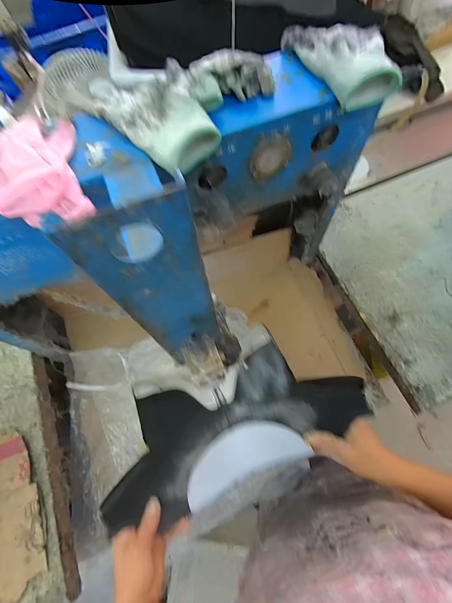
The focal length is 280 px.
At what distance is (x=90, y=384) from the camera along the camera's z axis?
64.6 centimetres

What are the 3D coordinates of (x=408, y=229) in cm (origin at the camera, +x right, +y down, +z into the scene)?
(44.6, -17.7, 69.3)

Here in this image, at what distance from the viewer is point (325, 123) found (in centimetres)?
36.4

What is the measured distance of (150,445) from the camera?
0.393 metres

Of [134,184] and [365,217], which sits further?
[365,217]

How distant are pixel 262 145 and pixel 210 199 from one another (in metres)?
0.095

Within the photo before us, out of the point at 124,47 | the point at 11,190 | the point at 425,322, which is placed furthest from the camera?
the point at 425,322

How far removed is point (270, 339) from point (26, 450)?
49.2 centimetres

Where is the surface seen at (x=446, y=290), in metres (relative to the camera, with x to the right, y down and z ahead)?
(0.495, -0.024, 0.636)

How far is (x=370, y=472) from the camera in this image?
1.137 feet

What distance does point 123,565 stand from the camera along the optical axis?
1.081 feet

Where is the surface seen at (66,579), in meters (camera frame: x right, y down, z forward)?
(-0.259, 0.450, 0.460)

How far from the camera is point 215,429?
425mm

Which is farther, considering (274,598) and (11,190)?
(11,190)

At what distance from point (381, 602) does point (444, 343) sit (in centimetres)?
54.5

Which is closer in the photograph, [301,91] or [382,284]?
[301,91]

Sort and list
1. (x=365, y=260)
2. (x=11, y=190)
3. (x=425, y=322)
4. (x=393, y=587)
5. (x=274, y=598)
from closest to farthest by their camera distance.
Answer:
(x=393, y=587), (x=274, y=598), (x=11, y=190), (x=425, y=322), (x=365, y=260)

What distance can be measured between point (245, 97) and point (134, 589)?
1.897 ft

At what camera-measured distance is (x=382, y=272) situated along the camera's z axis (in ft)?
2.178

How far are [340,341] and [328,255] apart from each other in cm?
20.7

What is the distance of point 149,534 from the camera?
1.152 feet

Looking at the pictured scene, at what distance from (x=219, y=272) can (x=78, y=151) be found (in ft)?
1.411

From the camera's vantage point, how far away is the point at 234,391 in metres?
0.443
